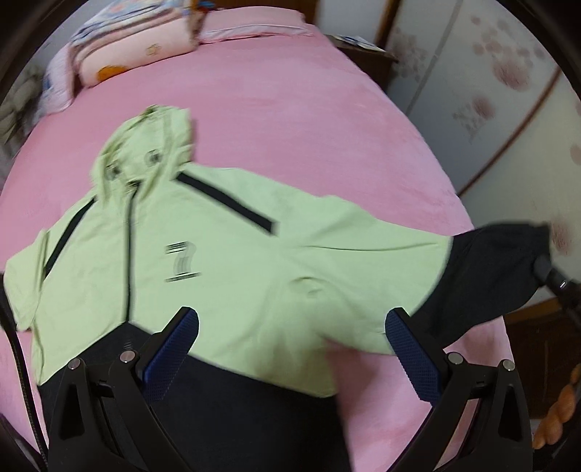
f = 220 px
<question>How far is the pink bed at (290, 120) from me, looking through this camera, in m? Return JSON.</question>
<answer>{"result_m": 0.450}</answer>
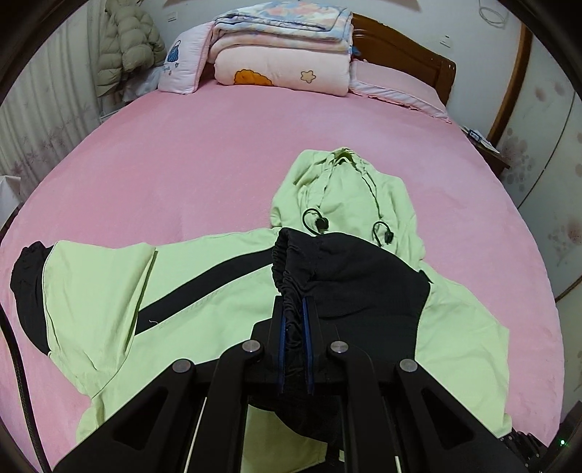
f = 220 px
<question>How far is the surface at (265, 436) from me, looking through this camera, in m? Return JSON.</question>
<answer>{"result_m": 0.163}</answer>
